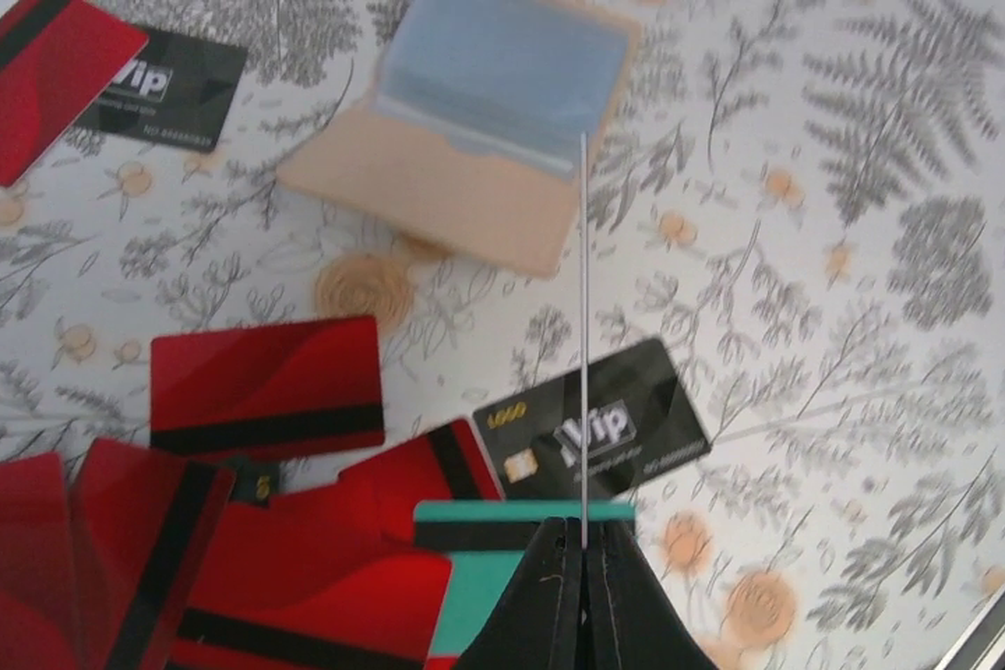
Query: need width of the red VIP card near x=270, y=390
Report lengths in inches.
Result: Close to 2.1 inches.
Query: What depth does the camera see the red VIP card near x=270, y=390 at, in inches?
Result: Approximately 9.2 inches.
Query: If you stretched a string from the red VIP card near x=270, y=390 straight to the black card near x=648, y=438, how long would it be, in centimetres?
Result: 15.0 centimetres or so.
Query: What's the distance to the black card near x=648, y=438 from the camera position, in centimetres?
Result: 24.7 centimetres or so.
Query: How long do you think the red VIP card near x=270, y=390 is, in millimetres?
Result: Estimated 85 millimetres.
